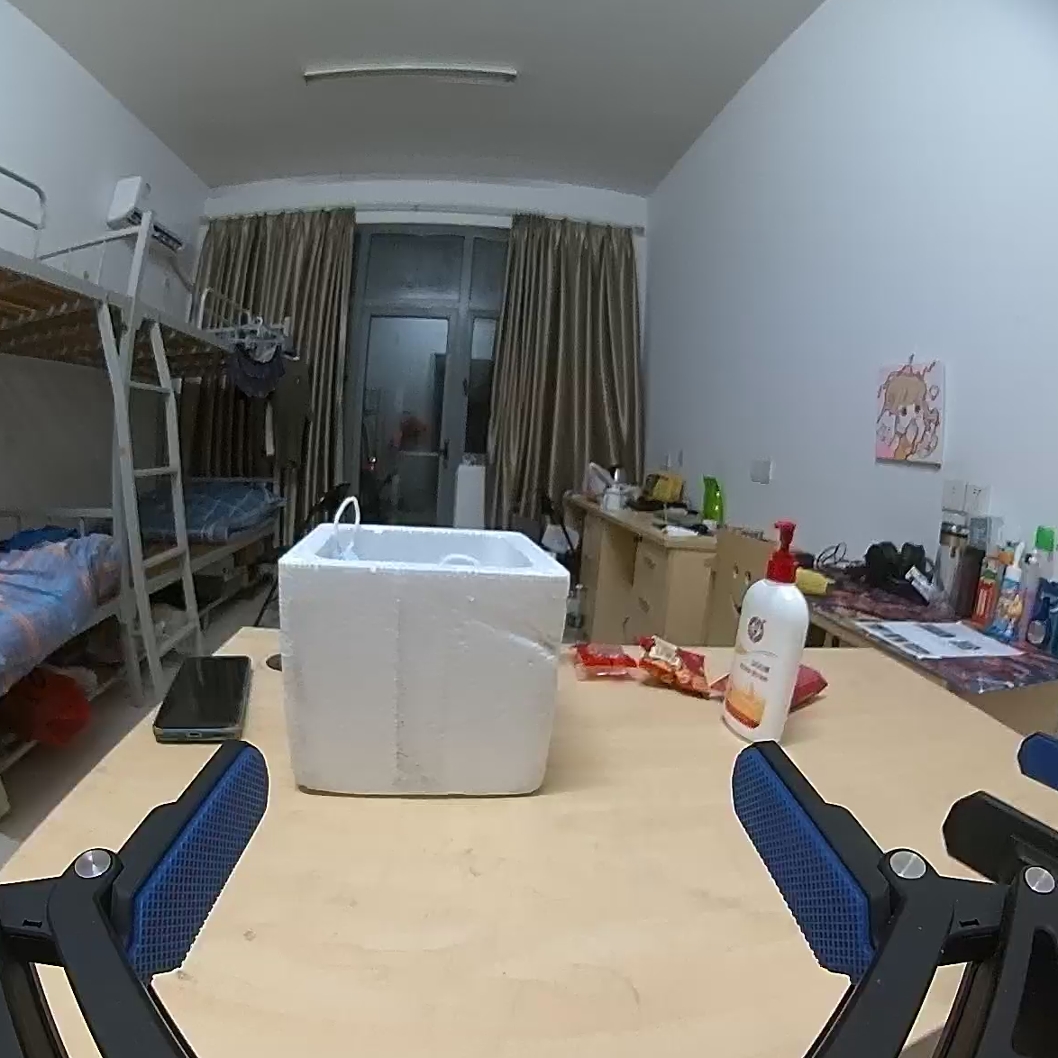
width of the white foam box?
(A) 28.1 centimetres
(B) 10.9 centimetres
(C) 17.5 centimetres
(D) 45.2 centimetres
(C) 17.5 centimetres
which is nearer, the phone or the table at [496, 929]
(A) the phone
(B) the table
(B) the table
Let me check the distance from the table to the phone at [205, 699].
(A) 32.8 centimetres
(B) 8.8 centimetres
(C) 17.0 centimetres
(A) 32.8 centimetres
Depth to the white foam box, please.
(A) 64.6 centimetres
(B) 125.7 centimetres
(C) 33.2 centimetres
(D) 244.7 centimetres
(C) 33.2 centimetres
